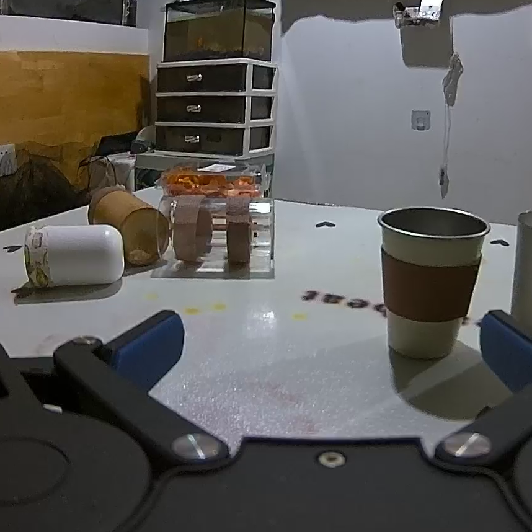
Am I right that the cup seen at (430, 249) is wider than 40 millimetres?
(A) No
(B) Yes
(B) Yes
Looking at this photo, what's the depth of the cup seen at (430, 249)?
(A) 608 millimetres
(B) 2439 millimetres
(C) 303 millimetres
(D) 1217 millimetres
(C) 303 millimetres
